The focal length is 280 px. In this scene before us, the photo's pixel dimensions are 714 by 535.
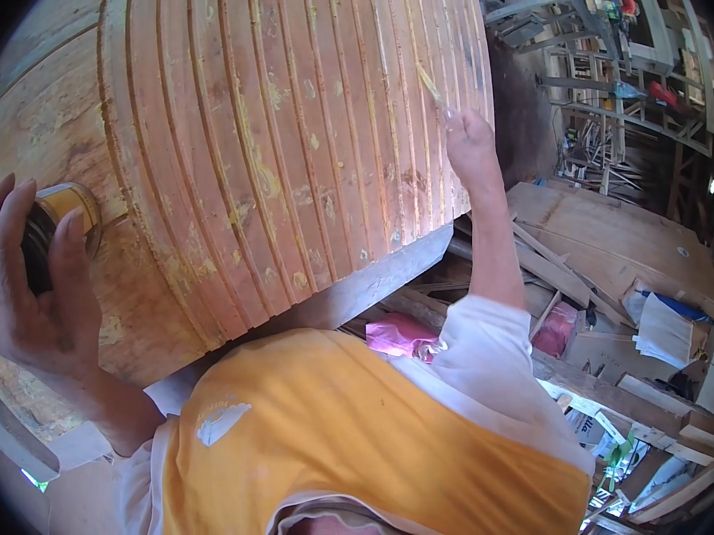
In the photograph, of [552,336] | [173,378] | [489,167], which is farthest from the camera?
[552,336]

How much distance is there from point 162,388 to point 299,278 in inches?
12.40

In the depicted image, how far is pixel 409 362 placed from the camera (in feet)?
0.92

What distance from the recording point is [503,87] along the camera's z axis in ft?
5.56

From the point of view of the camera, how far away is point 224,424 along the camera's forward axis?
0.19 metres

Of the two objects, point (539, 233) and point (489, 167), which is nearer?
point (489, 167)

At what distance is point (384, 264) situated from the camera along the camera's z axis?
0.55 meters

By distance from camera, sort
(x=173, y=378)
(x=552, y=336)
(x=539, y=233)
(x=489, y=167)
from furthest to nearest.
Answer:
1. (x=539, y=233)
2. (x=552, y=336)
3. (x=173, y=378)
4. (x=489, y=167)

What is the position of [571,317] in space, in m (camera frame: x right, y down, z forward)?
(1.045, 0.245, 1.021)

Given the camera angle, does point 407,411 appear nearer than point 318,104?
Yes

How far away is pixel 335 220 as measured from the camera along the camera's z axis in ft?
1.09

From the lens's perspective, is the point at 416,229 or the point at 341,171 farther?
the point at 416,229

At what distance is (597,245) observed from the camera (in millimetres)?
1172

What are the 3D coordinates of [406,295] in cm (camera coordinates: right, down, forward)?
(22.3, 12.6, 122.7)

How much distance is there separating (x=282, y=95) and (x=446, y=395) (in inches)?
13.03

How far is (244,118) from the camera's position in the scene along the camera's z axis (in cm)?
22.3

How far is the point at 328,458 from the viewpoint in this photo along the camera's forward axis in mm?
162

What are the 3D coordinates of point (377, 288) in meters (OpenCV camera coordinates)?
(0.042, 0.043, 0.557)

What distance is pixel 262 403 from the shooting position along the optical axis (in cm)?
22.1

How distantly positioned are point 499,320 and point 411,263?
0.30 m

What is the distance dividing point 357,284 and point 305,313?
0.12m

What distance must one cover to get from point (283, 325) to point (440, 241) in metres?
0.40

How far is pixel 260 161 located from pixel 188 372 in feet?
1.13
